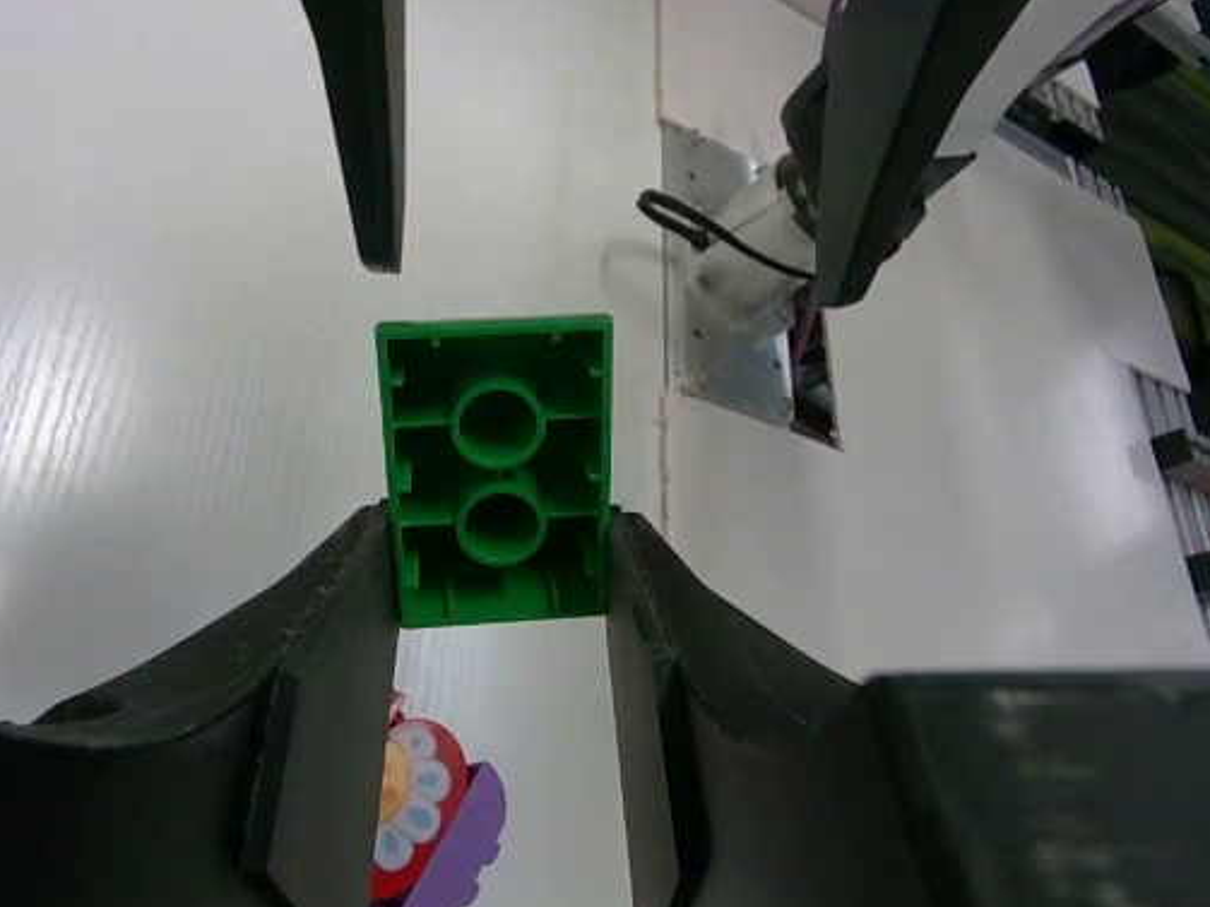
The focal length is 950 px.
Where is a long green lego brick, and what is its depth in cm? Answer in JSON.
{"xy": [496, 405], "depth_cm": 13.7}
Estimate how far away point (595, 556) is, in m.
0.14
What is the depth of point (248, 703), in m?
0.07
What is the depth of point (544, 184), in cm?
53.8
